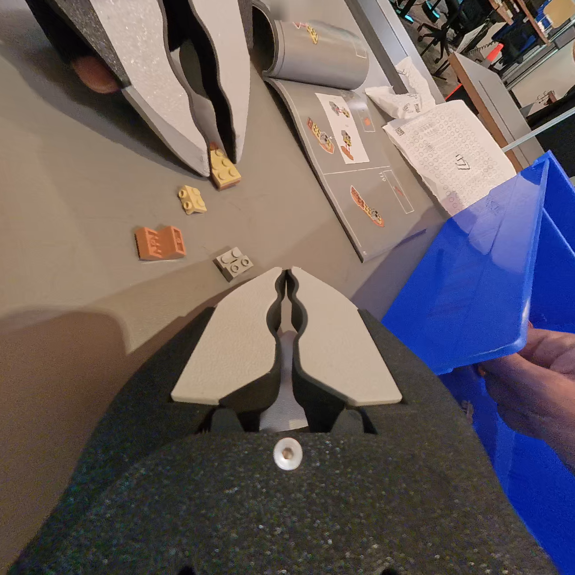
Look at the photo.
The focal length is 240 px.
- The brown-edged desk at (x=485, y=93) — depth?
- 49.3 inches
- Can you tell how far the surface at (x=290, y=429) is from the camera?
- 5.5 inches
- Tell me the distance from the viewpoint to the matte grey tabletop at (x=78, y=140).
- 5.1 inches
- How far from the camera would you say the surface at (x=40, y=284) is?
- 4.2 inches
